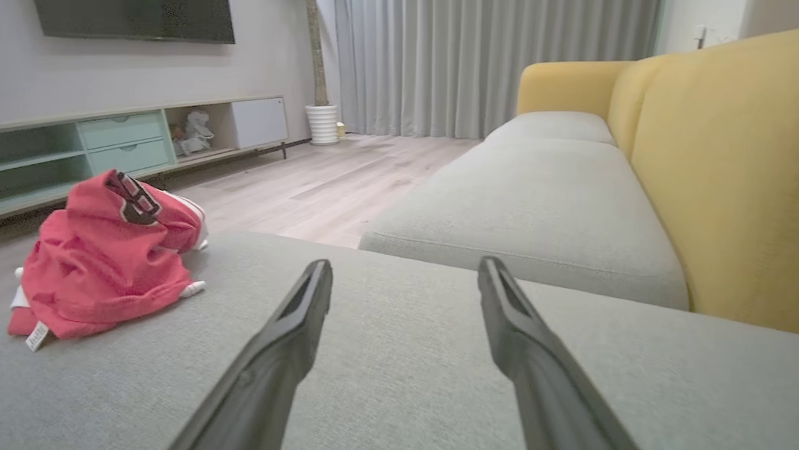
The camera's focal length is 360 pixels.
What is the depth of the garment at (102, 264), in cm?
38.8
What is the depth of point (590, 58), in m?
3.115
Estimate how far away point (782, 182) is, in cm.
39.9
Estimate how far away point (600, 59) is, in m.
3.085
